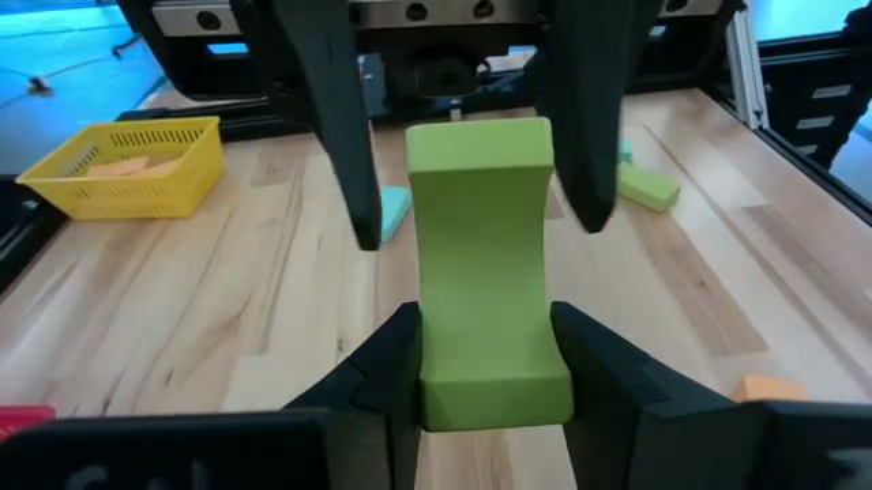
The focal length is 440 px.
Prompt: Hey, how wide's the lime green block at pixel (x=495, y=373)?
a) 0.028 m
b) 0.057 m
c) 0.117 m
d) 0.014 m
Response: a

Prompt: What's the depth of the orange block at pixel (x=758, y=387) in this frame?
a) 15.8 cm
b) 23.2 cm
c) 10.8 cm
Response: b

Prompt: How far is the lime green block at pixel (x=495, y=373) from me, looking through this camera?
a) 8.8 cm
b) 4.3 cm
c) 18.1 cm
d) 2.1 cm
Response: a

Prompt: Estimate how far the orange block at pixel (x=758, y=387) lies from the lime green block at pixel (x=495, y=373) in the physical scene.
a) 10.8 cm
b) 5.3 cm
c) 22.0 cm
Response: c

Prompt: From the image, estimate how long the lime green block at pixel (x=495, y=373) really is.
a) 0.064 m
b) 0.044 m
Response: a

